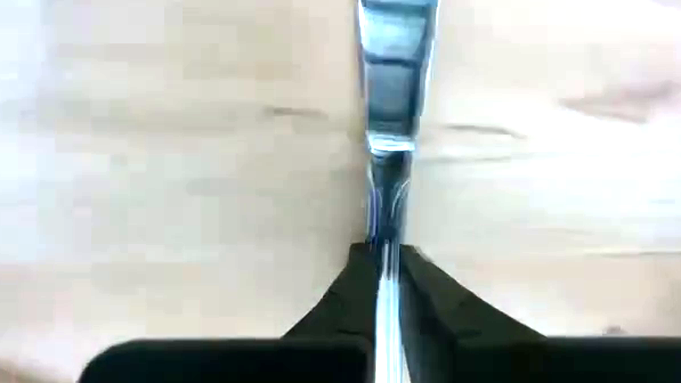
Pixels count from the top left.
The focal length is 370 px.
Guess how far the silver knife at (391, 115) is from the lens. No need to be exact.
0.11 m.

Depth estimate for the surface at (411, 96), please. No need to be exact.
0.11 m.

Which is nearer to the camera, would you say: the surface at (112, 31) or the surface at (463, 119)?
The surface at (112, 31).

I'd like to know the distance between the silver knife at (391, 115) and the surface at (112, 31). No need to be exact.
0.07 m.

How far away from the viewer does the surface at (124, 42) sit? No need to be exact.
0.09 m.

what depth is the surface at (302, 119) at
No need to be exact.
0.10 m.

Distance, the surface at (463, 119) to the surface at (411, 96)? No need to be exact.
0.02 m.

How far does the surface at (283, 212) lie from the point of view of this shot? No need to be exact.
0.11 m.

